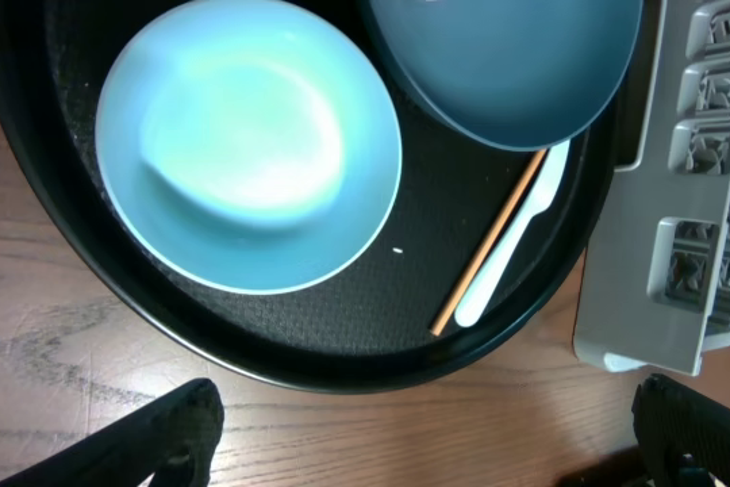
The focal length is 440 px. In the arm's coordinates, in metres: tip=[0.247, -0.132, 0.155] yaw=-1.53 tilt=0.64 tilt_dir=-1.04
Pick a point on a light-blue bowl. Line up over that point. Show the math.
Light-blue bowl: at (250, 140)
Going straight down, the gripper lands at: (280, 282)
Offset right in the image ≈ 0.000 m
Offset up in the image ≈ 0.062 m
Image right, in the arm's axes = (cos(yaw), sin(yaw)) = (cos(-1.53), sin(-1.53)) = (0.041, -0.999)
Image up, in the arm's axes = (-sin(yaw), cos(yaw)) = (0.999, 0.041)
Move = offset right × image right + offset up × image up = 0.000 × (0.041, -0.999) + 0.062 × (0.999, 0.041) = (0.062, 0.003) m
Target = tip + move = (0.247, -0.132) + (0.062, 0.003) = (0.309, -0.129) m
Distance to move = √(0.062² + 0.003²) = 0.062 m
Lined up already (within 0.02 m)? 0.062 ≥ 0.02, so no
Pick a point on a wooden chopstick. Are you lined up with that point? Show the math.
Wooden chopstick: at (531, 168)
Going straight down, the gripper lands at: (280, 282)
Offset right in the image ≈ 0.187 m
Offset up in the image ≈ 0.050 m
Image right, in the arm's axes = (cos(yaw), sin(yaw)) = (cos(-1.53), sin(-1.53)) = (0.041, -0.999)
Image up, in the arm's axes = (-sin(yaw), cos(yaw)) = (0.999, 0.041)
Move = offset right × image right + offset up × image up = 0.187 × (0.041, -0.999) + 0.050 × (0.999, 0.041) = (0.058, -0.185) m
Target = tip + move = (0.247, -0.132) + (0.058, -0.185) = (0.305, -0.317) m
Distance to move = √(0.058² + (-0.185)²) = 0.194 m
Lined up (within 0.02 m)? 0.194 ≥ 0.02, so no
